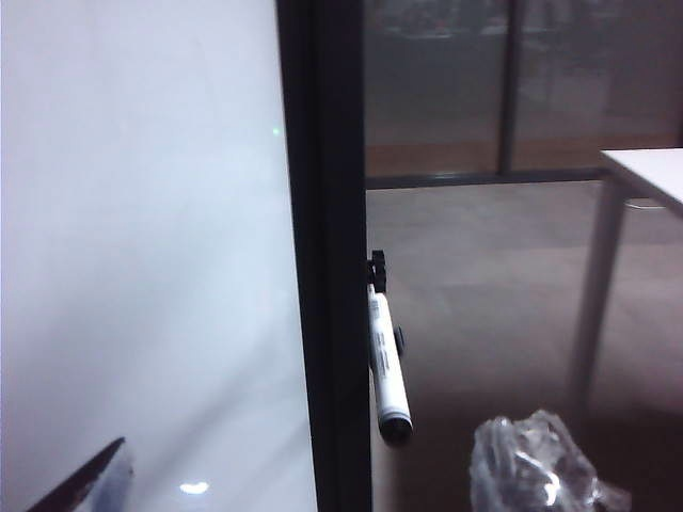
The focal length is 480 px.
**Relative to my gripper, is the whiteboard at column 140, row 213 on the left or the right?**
left

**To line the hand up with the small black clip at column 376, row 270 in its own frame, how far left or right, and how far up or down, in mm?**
right 21 mm; down 59 mm

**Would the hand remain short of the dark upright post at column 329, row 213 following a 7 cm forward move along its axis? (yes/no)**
yes

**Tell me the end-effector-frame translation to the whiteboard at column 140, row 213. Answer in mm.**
left 98 mm; down 28 mm; forward 154 mm

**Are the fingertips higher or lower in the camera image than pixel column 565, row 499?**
higher

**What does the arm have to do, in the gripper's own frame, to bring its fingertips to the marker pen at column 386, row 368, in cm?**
right 2.7 cm; down 10.4 cm; forward 12.6 cm

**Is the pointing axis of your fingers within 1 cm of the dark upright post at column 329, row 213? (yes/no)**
no

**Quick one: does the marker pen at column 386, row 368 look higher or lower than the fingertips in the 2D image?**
higher

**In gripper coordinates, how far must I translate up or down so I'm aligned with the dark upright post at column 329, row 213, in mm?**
down 24 mm

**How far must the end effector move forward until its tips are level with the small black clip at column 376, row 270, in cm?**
~15.2 cm

